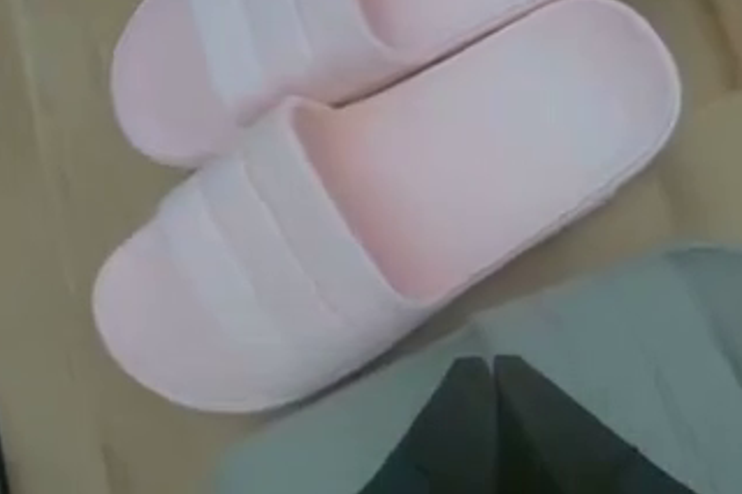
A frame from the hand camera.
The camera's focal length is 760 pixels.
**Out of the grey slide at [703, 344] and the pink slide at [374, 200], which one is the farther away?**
pink slide

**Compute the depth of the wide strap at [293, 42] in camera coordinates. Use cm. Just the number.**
28.9

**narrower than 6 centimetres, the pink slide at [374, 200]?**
No

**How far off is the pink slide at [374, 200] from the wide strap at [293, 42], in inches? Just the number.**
2.7

